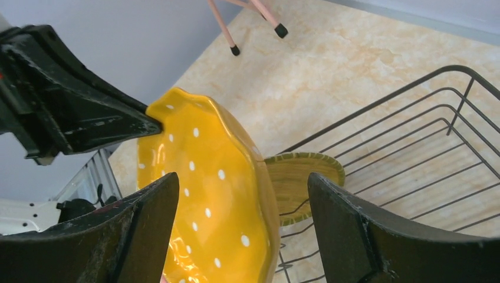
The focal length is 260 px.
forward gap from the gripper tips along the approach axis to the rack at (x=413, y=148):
16.2cm
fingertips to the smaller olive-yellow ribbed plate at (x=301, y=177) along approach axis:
10.7cm
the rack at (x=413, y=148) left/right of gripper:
Right
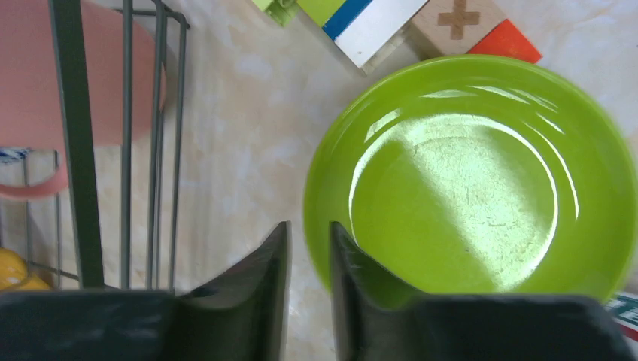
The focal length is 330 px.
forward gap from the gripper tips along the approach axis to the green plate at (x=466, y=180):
3.1cm
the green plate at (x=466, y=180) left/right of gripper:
Right
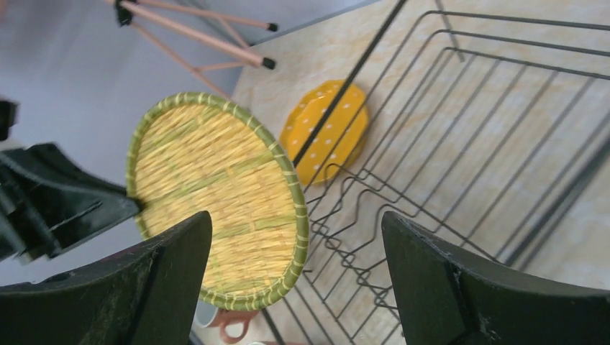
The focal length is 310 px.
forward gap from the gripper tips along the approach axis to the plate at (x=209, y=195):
6.6cm
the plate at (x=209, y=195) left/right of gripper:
Left
